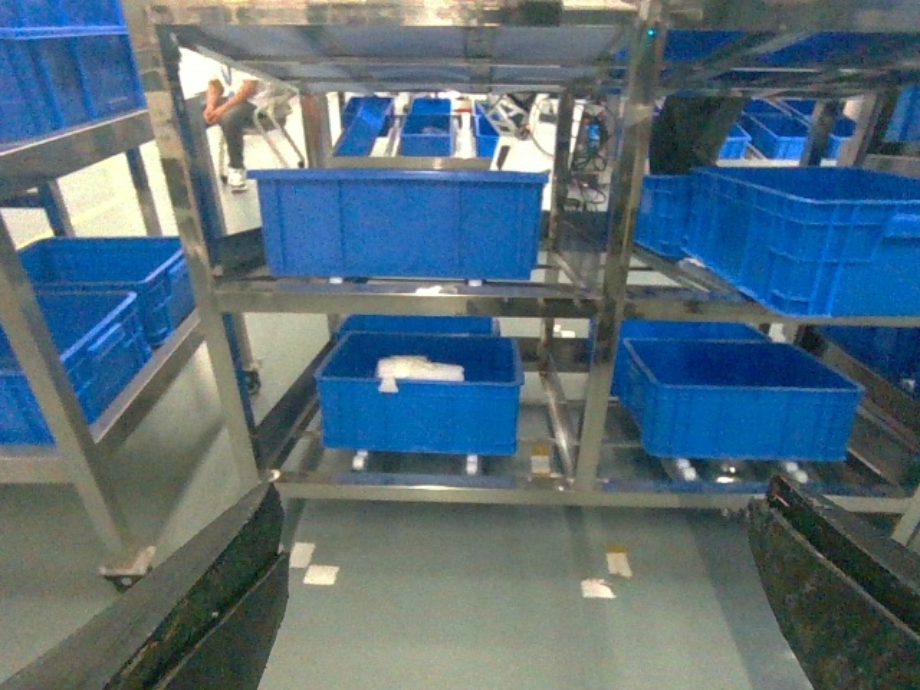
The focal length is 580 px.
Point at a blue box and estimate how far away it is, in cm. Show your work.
Pixel: (465, 417)
Edges: (319, 390), (517, 396)
Apparent size = √((517 − 319)² + (396 − 390)²) = 198 px
Physical size ≈ 40.2 cm
Depth = focal length × physical size ÷ apparent size = 580 × 40.2 ÷ 198 = 117.8 cm
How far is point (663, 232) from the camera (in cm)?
127.9
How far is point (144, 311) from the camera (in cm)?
130.4
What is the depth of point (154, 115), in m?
0.816
